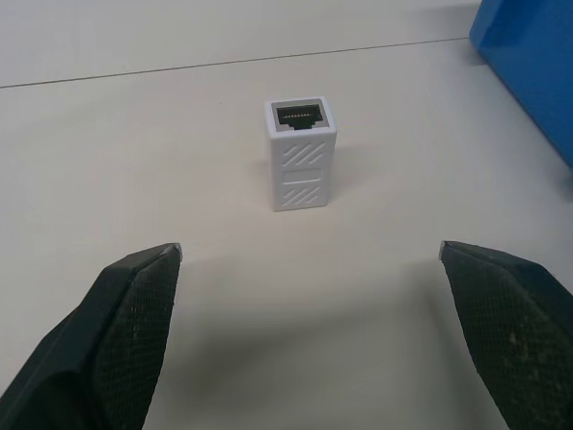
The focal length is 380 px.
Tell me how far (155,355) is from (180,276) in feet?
0.14

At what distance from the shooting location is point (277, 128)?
0.371ft

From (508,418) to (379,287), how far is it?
0.05 meters

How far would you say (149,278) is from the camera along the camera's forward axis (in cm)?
7.8

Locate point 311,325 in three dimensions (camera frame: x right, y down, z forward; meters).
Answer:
(0.007, 0.032, 0.110)

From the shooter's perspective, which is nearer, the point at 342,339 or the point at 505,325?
the point at 505,325

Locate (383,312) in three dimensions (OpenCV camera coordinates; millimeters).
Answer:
(29, 29, 112)

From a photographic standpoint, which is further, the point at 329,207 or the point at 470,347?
the point at 329,207

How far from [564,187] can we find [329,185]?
0.10 m

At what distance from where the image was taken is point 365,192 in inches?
5.57

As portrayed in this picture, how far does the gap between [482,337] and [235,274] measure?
7.0 centimetres

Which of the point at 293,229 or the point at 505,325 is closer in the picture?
the point at 505,325

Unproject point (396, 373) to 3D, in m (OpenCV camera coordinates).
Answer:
(0.029, 0.042, 0.100)

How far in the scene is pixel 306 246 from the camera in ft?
0.42

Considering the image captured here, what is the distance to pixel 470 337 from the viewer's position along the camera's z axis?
84 mm

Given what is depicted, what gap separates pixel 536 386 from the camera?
0.06 metres

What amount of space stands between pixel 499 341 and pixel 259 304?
0.208 ft

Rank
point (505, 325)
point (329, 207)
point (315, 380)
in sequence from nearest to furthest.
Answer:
point (505, 325) < point (315, 380) < point (329, 207)

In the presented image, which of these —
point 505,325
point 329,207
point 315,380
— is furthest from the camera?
point 329,207

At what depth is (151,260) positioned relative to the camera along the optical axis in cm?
8.1

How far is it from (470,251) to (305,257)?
0.05 metres

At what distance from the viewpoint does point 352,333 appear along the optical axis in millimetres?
108

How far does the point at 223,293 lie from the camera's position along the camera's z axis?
114 millimetres
